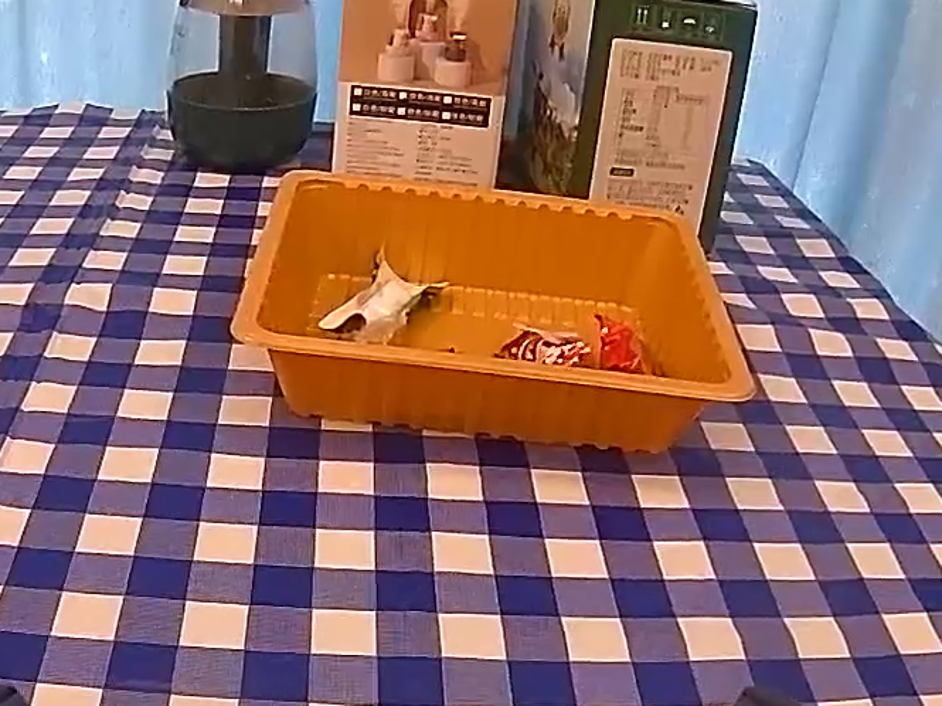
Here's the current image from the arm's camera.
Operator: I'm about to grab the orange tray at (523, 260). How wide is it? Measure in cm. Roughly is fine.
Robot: Looks like 28 centimeters.
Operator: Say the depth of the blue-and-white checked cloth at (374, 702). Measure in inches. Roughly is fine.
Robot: About 17 inches.
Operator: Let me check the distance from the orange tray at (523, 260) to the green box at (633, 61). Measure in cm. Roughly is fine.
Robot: About 17 centimeters.
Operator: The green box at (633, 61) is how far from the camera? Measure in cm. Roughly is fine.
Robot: Roughly 71 centimeters from the viewpoint.
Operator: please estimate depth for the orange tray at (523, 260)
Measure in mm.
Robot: Looks like 702 millimeters.
